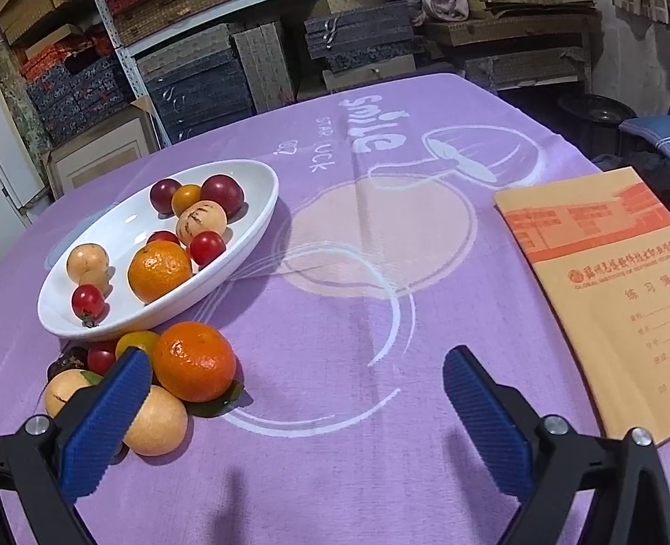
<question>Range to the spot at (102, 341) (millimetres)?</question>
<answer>Its depth is about 204 millimetres.</answer>
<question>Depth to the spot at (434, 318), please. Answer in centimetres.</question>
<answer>That's 20.1 centimetres.</answer>
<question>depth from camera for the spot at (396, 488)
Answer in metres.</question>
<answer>Roughly 0.136 metres from the viewpoint.</answer>
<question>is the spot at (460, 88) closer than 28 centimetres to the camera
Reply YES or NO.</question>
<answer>NO.</answer>
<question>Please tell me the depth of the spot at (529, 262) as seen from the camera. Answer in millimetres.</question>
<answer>Roughly 208 millimetres.</answer>
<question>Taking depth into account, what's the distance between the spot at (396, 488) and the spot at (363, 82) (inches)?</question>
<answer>They're about 51.3 inches apart.</answer>
